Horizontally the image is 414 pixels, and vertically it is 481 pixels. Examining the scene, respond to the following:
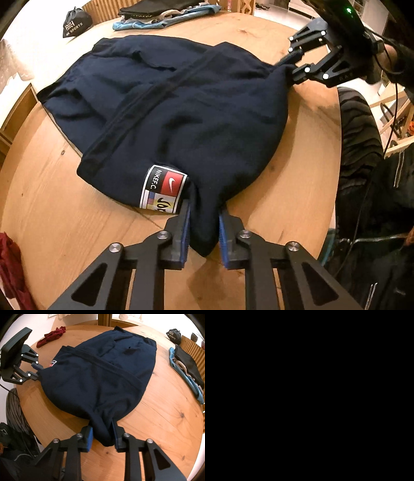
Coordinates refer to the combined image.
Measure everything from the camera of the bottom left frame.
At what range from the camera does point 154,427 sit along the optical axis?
14.7 centimetres

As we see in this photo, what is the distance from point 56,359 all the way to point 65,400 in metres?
0.145

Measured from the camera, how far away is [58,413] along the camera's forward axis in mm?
160

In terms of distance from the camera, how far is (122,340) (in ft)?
0.791

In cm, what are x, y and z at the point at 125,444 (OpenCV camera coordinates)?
(2.3, 4.4, 6.8)

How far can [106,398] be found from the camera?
0.460ft

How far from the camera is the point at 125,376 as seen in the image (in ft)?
0.507

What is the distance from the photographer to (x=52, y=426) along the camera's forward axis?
0.148 m

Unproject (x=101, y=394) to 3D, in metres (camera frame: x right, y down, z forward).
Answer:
(-0.002, -0.011, 0.144)

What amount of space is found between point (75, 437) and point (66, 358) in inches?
7.82

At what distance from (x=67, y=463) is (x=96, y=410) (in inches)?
3.72

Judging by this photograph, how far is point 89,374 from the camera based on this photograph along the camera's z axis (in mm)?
161

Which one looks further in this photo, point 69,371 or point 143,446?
point 69,371

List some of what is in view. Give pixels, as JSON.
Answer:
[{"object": "red cloth", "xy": [51, 338]}, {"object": "table", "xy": [166, 416]}]

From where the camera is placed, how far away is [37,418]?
0.505 ft

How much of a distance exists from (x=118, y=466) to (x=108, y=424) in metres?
0.103

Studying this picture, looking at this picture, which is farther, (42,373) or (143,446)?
(42,373)
